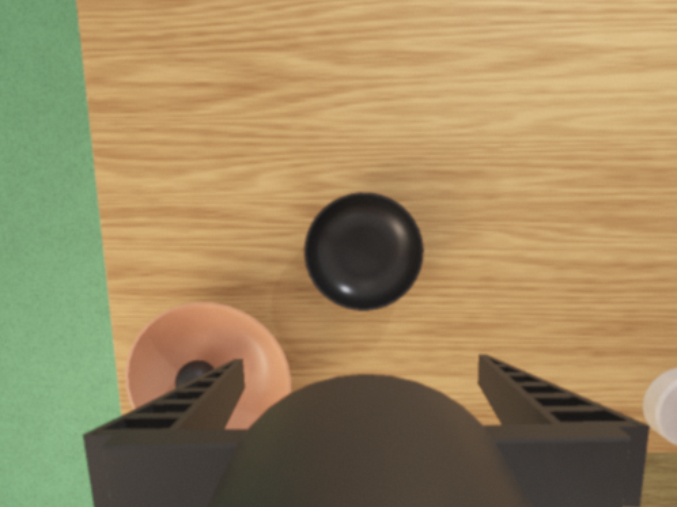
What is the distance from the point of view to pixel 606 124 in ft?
1.191

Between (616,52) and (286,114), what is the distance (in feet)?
1.152

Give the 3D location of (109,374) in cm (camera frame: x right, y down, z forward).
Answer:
(-76.1, 40.5, 118.3)

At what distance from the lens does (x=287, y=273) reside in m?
0.401

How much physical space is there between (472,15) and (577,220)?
0.245m

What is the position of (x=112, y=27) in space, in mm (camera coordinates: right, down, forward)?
(-238, -237, 381)

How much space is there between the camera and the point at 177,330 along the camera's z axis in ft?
1.313

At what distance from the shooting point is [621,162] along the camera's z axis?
366 mm

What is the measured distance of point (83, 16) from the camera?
0.382m

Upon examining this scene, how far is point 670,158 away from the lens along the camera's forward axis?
36.3cm

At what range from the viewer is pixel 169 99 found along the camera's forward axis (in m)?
0.387

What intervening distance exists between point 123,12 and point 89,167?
2.969 feet

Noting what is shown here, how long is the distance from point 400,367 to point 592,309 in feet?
0.753

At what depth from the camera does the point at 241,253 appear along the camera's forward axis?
0.402 meters
